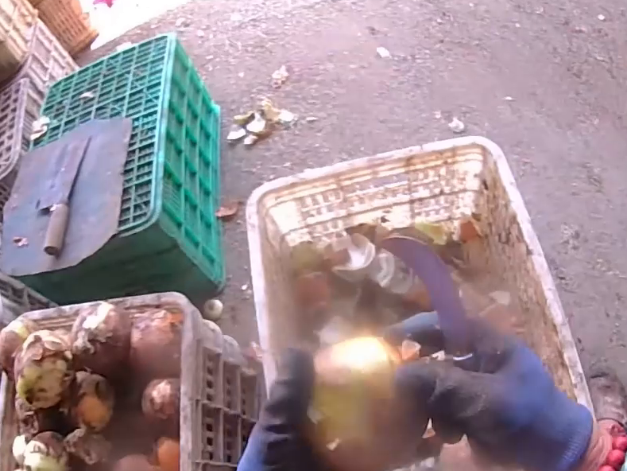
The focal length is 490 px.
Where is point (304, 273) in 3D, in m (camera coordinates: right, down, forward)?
(-0.015, 0.060, 0.775)

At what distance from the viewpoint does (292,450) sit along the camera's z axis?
0.28m

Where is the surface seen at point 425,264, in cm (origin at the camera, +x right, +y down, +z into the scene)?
(6.8, 1.7, 29.5)

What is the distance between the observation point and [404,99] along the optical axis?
1099mm

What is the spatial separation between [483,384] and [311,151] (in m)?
0.86

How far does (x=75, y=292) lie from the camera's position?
921 mm

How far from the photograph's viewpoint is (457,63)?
3.712ft

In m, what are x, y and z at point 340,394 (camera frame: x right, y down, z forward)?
(0.016, 0.094, 0.282)

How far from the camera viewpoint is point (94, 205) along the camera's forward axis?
2.500 feet

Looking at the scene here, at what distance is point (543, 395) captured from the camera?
0.26m

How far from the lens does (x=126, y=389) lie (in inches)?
24.49

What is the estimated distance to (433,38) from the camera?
119.5 centimetres

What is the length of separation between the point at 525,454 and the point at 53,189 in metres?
0.84

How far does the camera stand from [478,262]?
0.78m
